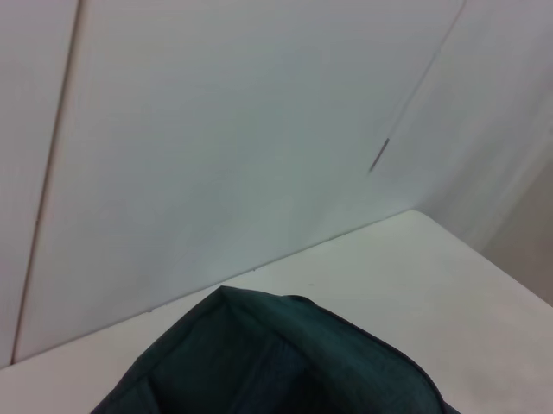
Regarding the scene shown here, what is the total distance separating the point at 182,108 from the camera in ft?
1.061

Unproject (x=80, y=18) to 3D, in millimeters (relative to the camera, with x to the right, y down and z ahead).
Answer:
(-87, -87, 242)

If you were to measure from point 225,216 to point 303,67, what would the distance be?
138mm

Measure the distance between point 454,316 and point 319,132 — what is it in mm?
314

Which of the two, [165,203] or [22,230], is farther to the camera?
[165,203]

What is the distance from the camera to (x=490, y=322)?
651 mm

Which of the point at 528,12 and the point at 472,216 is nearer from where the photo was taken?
the point at 528,12

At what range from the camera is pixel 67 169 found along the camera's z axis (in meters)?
0.292

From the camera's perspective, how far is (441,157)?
0.751m

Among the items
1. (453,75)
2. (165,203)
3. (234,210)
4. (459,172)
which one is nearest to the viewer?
(165,203)

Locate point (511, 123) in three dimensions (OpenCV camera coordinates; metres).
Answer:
(0.410, -0.147, 0.906)

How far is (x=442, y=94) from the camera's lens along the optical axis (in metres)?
0.597

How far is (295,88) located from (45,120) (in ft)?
0.621

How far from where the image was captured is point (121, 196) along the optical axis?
1.099 feet

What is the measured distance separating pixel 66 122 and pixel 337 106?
24.7cm

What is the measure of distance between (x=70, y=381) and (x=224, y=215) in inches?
6.60

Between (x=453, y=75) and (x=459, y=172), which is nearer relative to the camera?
(x=453, y=75)

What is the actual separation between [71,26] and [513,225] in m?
1.624

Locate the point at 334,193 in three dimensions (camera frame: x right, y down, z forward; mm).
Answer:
(69, -17, 573)

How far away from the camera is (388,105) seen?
0.521 meters

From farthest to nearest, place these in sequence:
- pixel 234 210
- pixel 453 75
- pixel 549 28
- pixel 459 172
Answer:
pixel 459 172, pixel 549 28, pixel 453 75, pixel 234 210

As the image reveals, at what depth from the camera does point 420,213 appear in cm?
82.8

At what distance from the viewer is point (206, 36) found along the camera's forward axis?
0.299 m
